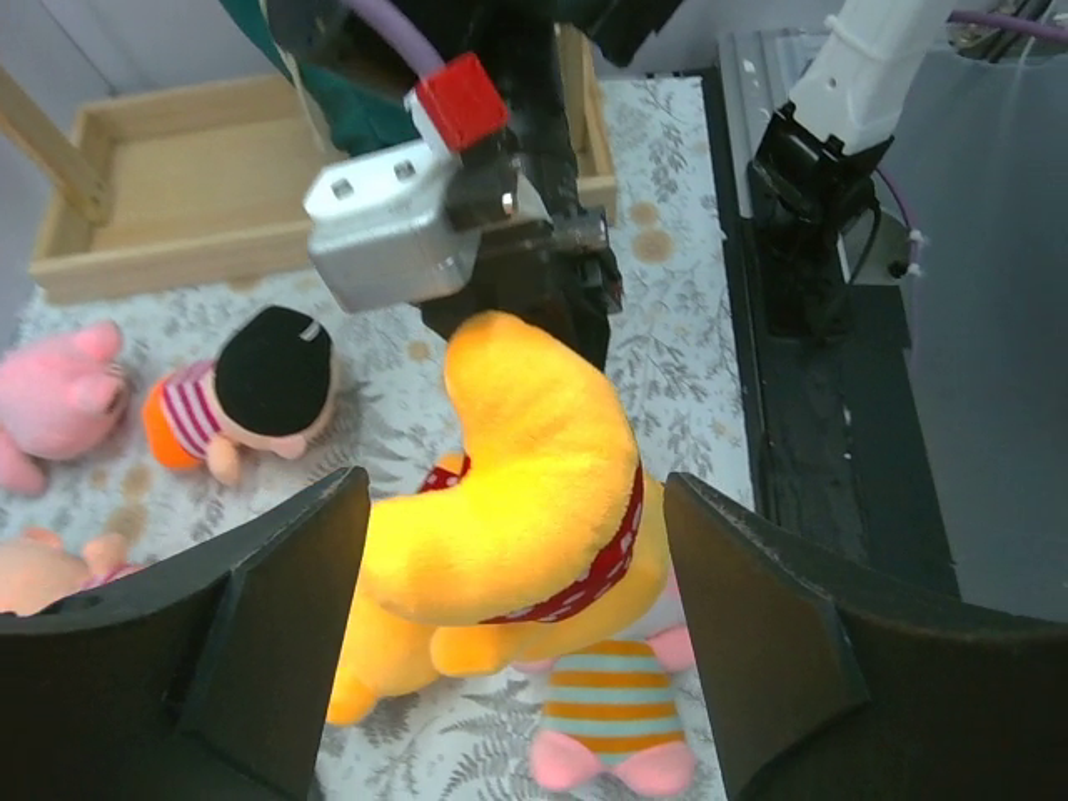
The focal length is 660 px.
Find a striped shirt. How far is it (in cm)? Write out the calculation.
Location: (194, 426)
Edge pixels: (186, 367), (195, 455)
Apparent span = √((195 - 186)² + (455 - 367)²) = 88 px
Real span ≈ 7.2 cm
Depth = focal length × real span / apparent span = 660 × 7.2 / 88 = 54.0 cm
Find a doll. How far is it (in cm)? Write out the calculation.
Location: (261, 396)
Edge pixels: (162, 465), (333, 348)
Apparent span = √((333 - 162)² + (465 - 348)²) = 207 px
Real span ≈ 17.0 cm
Depth = focal length × real span / apparent span = 660 × 17.0 / 207 = 54.2 cm
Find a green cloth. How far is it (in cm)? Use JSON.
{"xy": [364, 120], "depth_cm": 55.6}
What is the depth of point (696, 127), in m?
0.677
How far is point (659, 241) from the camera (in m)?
0.620
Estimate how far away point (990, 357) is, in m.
0.534
